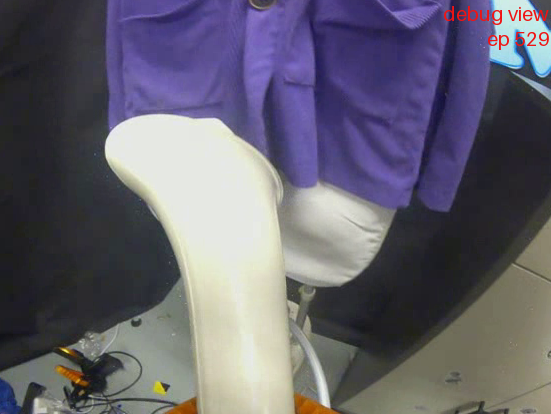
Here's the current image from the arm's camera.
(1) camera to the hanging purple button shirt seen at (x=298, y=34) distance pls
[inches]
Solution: 8.6
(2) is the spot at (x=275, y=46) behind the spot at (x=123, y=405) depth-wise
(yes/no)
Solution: No.
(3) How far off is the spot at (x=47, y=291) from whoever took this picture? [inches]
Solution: 32.7
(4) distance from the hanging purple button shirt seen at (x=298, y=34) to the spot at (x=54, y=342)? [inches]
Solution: 50.7
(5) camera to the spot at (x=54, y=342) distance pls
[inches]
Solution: 35.8
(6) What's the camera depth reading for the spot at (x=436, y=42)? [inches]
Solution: 7.5
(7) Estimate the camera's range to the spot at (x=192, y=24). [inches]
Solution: 10.4
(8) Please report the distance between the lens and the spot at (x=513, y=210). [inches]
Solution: 10.8
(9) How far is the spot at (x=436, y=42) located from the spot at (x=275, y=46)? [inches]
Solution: 4.8
